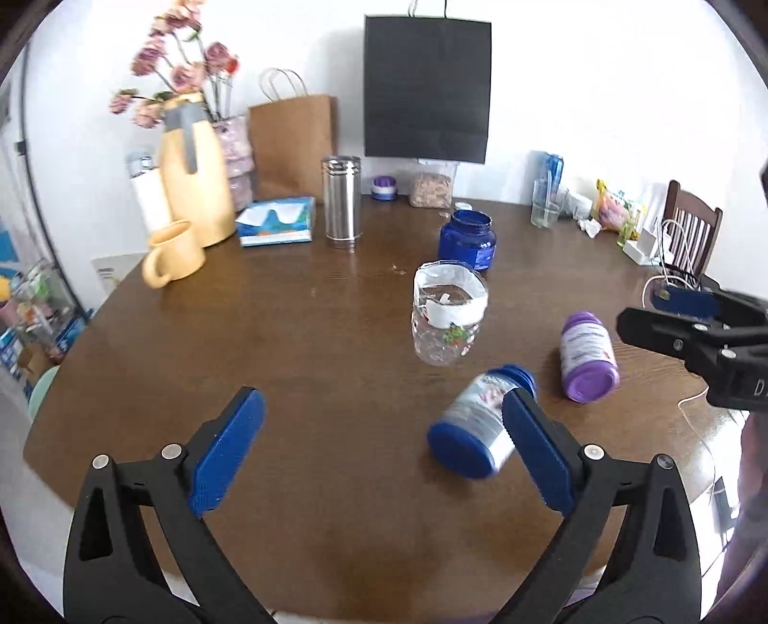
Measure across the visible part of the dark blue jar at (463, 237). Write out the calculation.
Physical span ≈ 8.5 cm
Edges: (440, 230), (495, 247)
Span in the image = √((495 − 440)² + (247 − 230)²) = 58 px
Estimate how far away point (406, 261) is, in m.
0.458
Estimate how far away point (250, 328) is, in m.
0.338
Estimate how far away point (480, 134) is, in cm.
48.9
